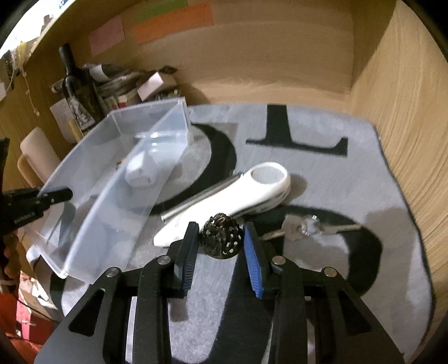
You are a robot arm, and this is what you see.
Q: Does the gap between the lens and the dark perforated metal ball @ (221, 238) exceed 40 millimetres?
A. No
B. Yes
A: B. Yes
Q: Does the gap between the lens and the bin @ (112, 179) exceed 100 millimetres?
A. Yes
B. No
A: A. Yes
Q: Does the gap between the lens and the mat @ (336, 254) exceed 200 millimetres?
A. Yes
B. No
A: B. No
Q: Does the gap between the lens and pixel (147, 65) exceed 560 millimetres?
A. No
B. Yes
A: A. No
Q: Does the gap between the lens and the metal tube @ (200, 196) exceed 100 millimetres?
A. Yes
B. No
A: A. Yes
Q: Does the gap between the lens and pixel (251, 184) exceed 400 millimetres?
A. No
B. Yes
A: A. No
